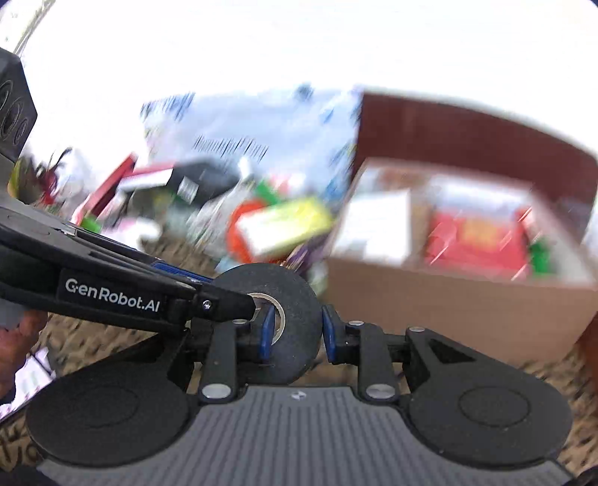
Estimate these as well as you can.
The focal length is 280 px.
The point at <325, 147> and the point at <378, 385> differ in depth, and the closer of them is the point at <378, 385>.
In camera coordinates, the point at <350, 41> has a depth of fourteen inches.
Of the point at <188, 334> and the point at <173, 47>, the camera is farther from the point at <173, 47>.
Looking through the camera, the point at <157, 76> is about eighteen inches away.
